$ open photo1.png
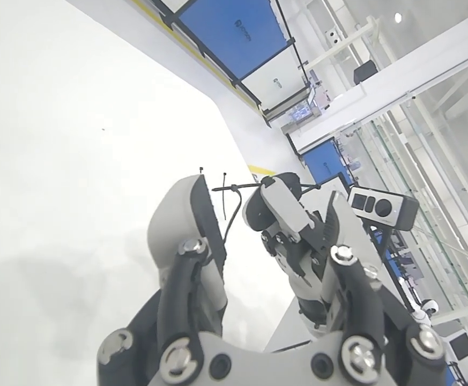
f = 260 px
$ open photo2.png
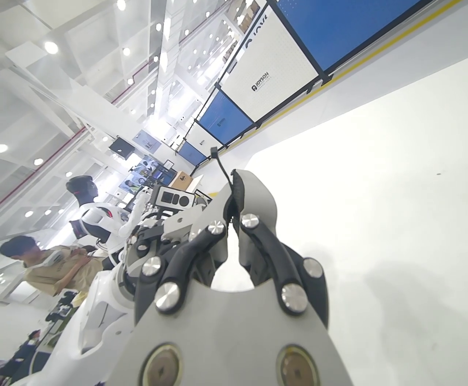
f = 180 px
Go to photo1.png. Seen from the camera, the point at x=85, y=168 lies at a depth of 0.3 meters.
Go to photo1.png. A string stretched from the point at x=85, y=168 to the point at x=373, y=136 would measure 5.3 meters.
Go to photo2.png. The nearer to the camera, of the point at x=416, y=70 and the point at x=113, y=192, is the point at x=416, y=70.
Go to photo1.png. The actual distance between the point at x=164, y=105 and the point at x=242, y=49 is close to 2.5 meters.
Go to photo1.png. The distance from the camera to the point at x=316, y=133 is 3.7 meters.
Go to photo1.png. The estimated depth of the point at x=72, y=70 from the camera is 0.3 meters.
